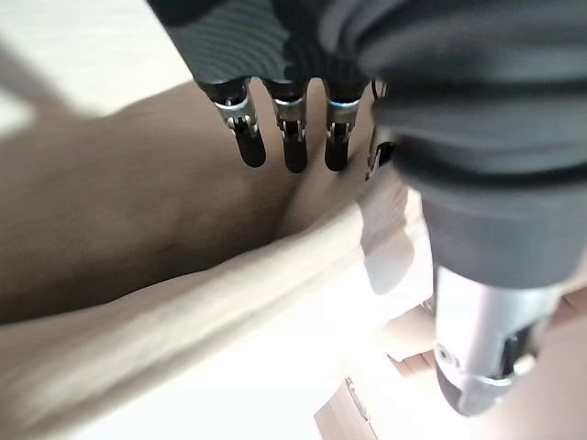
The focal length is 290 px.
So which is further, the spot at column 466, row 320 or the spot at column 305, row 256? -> spot at column 305, row 256
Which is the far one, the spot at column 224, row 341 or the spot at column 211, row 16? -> spot at column 224, row 341
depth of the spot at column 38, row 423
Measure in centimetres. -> 9
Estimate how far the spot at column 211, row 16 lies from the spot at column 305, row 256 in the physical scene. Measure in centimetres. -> 8
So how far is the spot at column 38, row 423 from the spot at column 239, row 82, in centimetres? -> 13
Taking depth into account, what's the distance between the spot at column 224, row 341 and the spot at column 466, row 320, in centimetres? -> 8
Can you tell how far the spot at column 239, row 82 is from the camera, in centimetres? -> 10
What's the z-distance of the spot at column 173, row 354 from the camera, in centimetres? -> 10
